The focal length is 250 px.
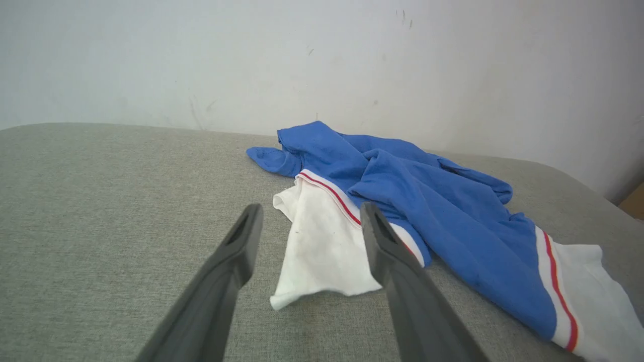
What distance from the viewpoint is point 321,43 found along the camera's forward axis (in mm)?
477

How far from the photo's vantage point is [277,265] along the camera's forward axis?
20.3 cm

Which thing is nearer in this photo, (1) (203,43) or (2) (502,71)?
(1) (203,43)

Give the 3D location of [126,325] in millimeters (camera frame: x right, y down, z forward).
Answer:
(-125, 96, 155)

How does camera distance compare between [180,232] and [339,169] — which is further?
[339,169]

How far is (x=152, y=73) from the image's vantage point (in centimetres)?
48.1

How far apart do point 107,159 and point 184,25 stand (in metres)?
0.288

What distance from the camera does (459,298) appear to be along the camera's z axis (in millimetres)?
205

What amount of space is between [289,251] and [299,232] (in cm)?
2.0

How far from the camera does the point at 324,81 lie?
20.43 inches

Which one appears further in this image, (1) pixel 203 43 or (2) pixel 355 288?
(1) pixel 203 43

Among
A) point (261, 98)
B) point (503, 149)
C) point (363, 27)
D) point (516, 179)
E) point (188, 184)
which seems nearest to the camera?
point (188, 184)

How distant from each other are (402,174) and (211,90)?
44.3 centimetres

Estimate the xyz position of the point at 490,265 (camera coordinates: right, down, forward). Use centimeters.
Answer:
(14.5, 7.7, 21.0)

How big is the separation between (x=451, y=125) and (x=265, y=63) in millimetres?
450

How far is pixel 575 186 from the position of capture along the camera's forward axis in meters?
0.461

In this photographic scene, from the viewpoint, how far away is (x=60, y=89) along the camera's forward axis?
47.8cm

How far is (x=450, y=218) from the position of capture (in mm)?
238

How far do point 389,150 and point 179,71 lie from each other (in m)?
0.431

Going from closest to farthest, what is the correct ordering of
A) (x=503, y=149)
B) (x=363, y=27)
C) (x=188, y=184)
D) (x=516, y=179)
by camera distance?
(x=188, y=184)
(x=516, y=179)
(x=363, y=27)
(x=503, y=149)

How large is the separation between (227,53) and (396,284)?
522 mm

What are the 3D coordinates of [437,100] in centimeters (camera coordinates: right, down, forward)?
(26.3, -17.1, 56.2)

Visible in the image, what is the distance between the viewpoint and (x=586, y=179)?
0.745 metres
